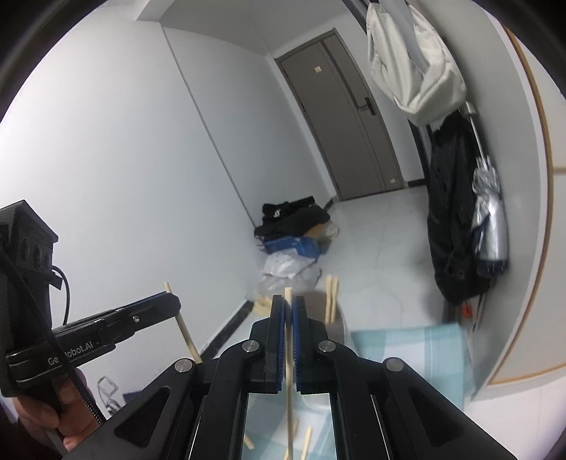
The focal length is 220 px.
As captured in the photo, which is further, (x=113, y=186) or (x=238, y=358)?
(x=113, y=186)

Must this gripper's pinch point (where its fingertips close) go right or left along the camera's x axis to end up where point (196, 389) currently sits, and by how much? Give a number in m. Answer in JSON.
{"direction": "left", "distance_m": 0.034}

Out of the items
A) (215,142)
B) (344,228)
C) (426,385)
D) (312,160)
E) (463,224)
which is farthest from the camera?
(312,160)

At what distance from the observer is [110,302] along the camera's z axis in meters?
0.719

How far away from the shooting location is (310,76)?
1.937 metres

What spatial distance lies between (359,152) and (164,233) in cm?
214.7

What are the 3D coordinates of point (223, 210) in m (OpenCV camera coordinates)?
(-0.414, -0.219, 1.324)

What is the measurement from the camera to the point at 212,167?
4.193 ft

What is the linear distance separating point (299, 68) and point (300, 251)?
7.019ft

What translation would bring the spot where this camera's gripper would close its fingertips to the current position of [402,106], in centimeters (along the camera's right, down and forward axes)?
(21.8, -30.4, 18.7)

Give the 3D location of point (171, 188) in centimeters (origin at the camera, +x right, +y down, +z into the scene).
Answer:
(-64.4, -31.0, 103.5)

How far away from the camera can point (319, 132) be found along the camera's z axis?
2314 millimetres

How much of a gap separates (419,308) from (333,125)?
7.028 feet

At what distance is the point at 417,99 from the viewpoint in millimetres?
293

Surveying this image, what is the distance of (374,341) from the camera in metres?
0.362

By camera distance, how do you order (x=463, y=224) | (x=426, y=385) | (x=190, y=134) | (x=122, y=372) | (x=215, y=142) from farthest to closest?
(x=215, y=142)
(x=190, y=134)
(x=122, y=372)
(x=463, y=224)
(x=426, y=385)

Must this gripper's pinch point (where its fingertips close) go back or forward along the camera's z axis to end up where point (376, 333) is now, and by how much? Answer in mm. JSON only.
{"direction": "forward", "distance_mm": 247}

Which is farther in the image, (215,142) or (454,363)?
(215,142)

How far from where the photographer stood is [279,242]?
1.449m

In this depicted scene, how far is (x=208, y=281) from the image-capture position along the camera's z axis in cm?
117.6

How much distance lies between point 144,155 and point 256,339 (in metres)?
1.226

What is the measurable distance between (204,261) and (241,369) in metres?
1.202

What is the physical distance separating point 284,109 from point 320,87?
19.58 inches

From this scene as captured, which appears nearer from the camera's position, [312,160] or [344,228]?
[344,228]

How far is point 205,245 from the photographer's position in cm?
119.3

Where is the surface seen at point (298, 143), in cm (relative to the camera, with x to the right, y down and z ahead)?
(10.3, -111.7, 221.0)

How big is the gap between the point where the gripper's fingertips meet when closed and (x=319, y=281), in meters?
1.270
